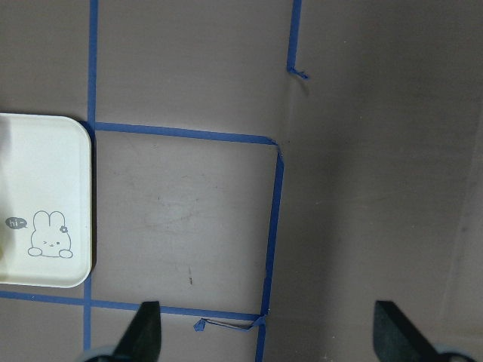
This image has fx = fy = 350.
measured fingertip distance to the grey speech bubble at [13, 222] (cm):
43.0
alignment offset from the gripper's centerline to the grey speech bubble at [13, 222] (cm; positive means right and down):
[-31.5, 2.9]
